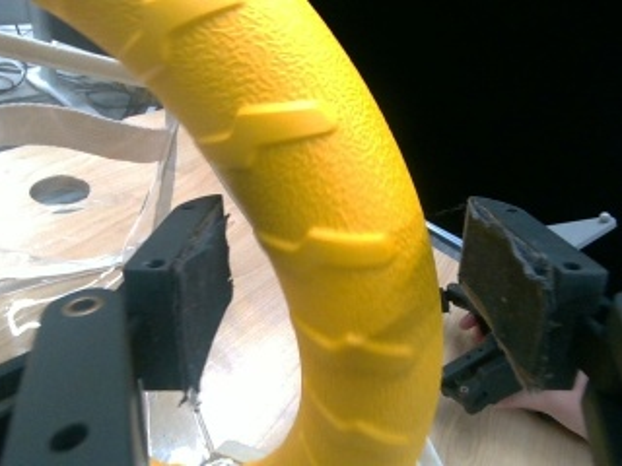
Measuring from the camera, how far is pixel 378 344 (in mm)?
94

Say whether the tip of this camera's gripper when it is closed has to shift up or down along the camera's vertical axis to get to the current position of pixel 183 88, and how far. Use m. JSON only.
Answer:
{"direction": "up", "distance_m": 0.026}

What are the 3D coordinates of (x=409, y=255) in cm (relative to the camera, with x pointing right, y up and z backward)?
(2.2, -0.5, -9.3)

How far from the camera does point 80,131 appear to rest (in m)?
0.225

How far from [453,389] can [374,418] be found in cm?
21.9

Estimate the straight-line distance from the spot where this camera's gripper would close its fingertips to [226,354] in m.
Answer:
0.248

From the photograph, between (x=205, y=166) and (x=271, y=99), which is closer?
(x=271, y=99)

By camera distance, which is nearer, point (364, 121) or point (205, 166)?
point (364, 121)

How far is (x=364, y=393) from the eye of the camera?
9.9cm

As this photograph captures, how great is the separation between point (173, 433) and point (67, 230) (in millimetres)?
210

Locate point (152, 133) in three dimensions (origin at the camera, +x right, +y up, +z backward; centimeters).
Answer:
(-8.8, 5.5, -23.5)

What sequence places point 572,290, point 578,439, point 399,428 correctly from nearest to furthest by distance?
point 572,290 < point 399,428 < point 578,439

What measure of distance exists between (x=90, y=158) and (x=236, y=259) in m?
0.200

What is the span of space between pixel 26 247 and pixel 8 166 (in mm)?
117

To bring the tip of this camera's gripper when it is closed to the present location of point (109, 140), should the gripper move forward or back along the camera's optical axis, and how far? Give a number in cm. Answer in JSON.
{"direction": "forward", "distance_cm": 12.4}

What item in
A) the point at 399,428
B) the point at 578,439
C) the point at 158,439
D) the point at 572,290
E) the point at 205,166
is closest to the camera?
the point at 572,290

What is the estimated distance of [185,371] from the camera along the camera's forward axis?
82 millimetres

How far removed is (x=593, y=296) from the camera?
0.248 feet

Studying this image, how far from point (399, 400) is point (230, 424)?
0.705 ft

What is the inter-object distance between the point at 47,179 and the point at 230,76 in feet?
1.325

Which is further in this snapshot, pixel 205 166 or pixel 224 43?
pixel 205 166

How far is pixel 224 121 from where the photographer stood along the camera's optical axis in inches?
3.47

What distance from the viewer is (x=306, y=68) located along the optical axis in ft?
0.285

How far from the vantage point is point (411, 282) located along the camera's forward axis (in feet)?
0.309

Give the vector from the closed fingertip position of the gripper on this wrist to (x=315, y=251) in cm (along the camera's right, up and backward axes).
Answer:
(-0.6, -0.8, 1.8)

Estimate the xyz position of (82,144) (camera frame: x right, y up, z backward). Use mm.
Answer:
(-124, 48, -230)

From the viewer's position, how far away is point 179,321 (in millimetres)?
78
